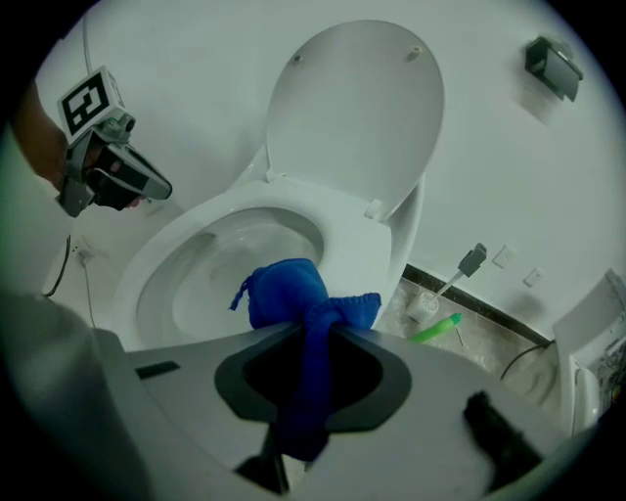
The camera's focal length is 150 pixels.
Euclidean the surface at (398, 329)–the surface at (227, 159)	1097 mm
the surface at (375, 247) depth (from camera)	193 mm
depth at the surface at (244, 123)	549 mm
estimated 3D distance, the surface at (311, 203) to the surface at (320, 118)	188 mm
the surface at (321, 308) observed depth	100 mm
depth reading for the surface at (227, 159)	586 mm
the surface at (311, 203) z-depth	265 mm
